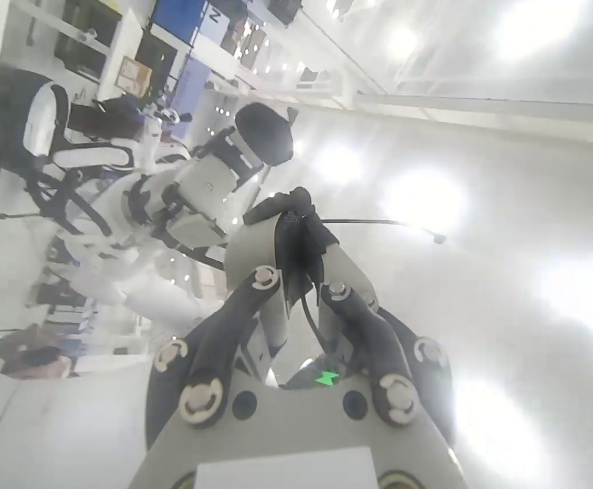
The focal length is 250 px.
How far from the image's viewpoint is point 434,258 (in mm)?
2255

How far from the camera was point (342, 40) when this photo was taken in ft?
10.98

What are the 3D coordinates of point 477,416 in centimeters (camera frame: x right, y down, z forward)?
(115.6, 107.7, 168.3)

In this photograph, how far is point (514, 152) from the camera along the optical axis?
2.02m

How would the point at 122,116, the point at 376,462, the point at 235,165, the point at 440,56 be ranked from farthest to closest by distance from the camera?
the point at 440,56 > the point at 122,116 > the point at 235,165 > the point at 376,462

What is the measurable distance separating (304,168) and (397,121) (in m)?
2.23

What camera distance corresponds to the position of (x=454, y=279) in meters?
2.08

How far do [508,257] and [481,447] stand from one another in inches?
48.17

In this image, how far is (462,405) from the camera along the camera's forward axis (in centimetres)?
178.0

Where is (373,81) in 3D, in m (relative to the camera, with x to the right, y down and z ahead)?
(1.073, -2.255, 3.296)

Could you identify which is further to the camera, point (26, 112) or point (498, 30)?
point (498, 30)

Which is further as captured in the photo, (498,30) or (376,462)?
(498,30)

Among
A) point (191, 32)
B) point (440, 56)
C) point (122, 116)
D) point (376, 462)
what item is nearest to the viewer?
point (376, 462)

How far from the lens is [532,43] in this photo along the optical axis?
6.135 ft

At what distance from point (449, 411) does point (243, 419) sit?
5.3cm

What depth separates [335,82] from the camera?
12.066 feet

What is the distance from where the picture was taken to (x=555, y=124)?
1.59 m

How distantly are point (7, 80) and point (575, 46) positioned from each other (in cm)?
341.1

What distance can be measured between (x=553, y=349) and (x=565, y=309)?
0.827 ft

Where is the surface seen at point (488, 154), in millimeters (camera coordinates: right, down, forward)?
(1741, -820, 2177)

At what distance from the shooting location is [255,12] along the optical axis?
3.67 metres

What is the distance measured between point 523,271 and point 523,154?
1.00 metres

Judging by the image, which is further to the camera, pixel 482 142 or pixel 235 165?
pixel 482 142
